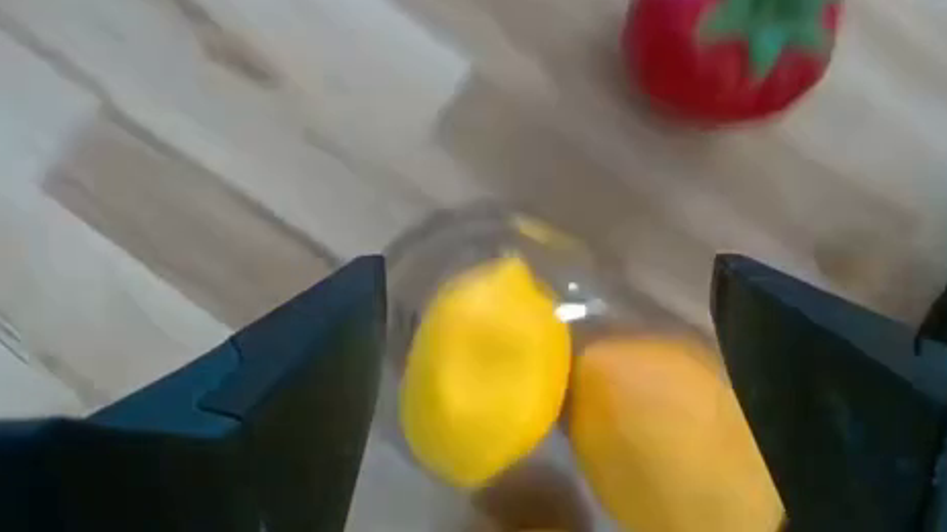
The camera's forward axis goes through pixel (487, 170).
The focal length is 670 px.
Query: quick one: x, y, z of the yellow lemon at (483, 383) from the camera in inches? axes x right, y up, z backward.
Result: (-0.2, -2.5, -7.8)
